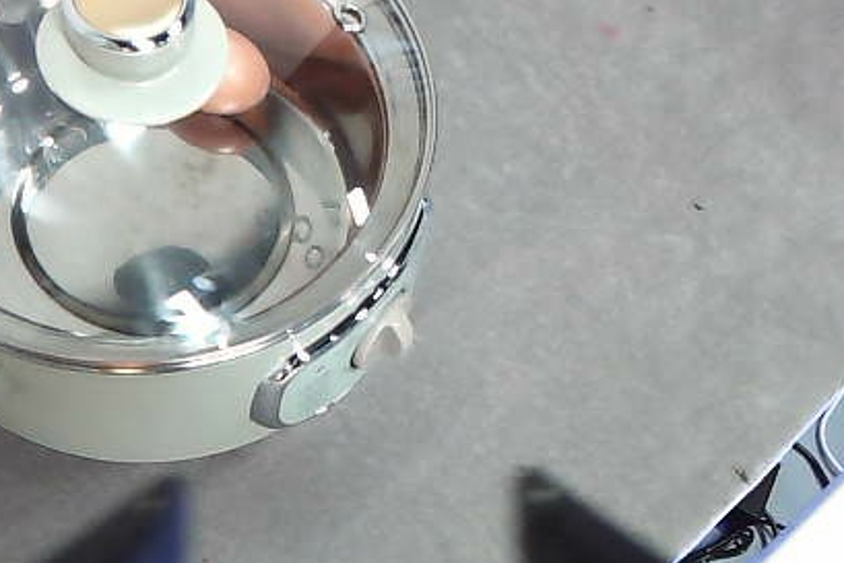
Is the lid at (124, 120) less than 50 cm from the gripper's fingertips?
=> Yes.
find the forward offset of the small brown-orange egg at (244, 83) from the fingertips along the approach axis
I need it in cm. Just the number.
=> 31.2
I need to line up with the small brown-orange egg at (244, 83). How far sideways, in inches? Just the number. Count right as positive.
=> -1.8
